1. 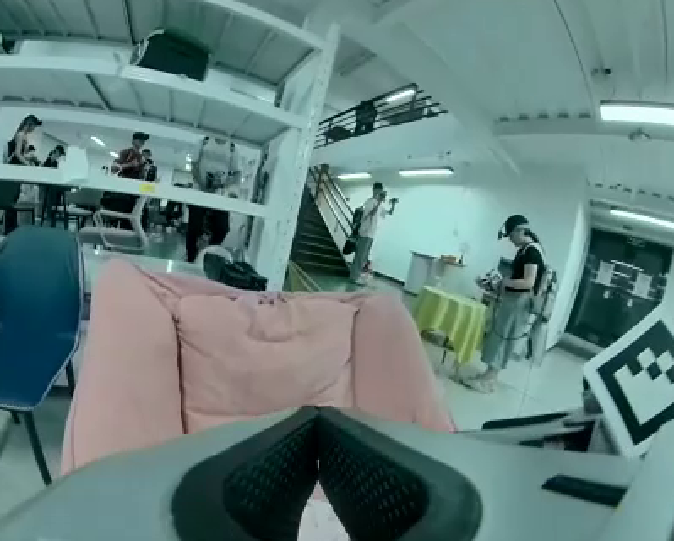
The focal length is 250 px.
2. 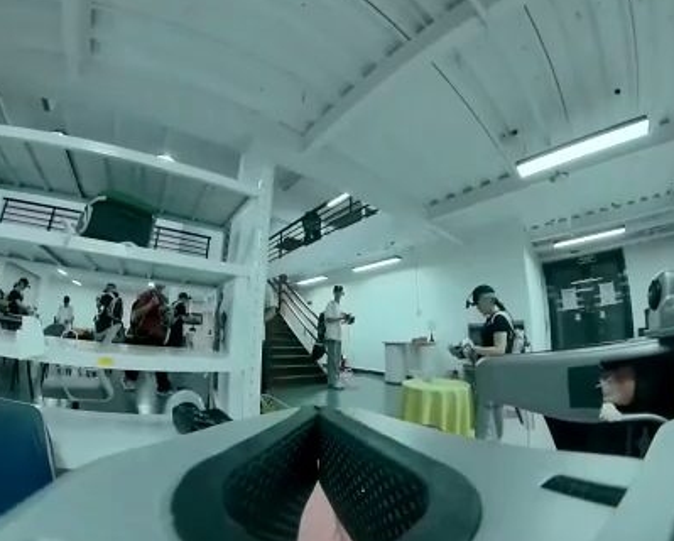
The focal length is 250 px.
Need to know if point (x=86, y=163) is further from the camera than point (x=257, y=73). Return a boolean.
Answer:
False
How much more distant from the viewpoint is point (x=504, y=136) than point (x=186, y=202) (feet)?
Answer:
It's 2.4 feet farther away.
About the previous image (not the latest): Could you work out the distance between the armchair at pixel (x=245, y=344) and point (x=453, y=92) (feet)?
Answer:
About 9.9 feet apart.
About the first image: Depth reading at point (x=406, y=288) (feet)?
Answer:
Somewhere near 15.3 feet.
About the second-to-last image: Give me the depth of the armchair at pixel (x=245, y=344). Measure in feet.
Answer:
1.3 feet or so.
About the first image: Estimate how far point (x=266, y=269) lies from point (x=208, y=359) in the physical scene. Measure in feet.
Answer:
Around 3.8 feet, point to point.
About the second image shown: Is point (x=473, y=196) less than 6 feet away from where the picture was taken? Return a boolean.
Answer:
False
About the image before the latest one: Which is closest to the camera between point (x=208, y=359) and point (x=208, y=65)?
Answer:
Point (x=208, y=359), I think.
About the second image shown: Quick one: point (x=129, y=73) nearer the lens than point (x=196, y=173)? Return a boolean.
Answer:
False
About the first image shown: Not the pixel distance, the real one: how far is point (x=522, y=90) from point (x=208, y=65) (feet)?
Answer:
9.1 feet
